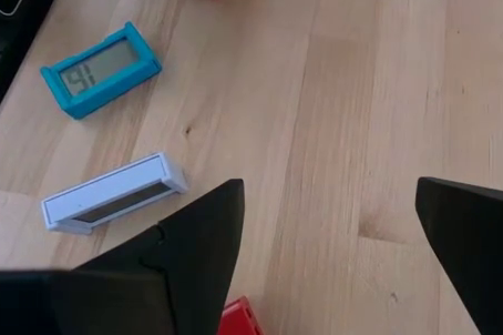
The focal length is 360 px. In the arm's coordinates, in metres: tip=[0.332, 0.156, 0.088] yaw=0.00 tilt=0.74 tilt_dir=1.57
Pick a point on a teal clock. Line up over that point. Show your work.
Teal clock: pixel (89, 79)
Spot straight below the gripper: (319, 235)
Offset right in the picture ≈ -0.142 m
Offset up in the picture ≈ 0.091 m
Picture right, in the arm's axes = (cos(yaw), sin(yaw)) = (cos(0.00), sin(0.00)) = (1.000, 0.000)
Picture up, in the arm's axes = (-sin(yaw), cos(yaw)) = (0.000, 1.000)
Move = offset right × picture right + offset up × picture up = -0.142 × (1.000, 0.000) + 0.091 × (0.000, 1.000) = (-0.142, 0.091) m
Goal = tip + move = (0.332, 0.156) + (-0.142, 0.091) = (0.190, 0.247) m
Length of the move = √((-0.142)² + 0.091²) = 0.169 m
Lined up to begin with (within 0.02 m)? 0.169 ≥ 0.02, so no
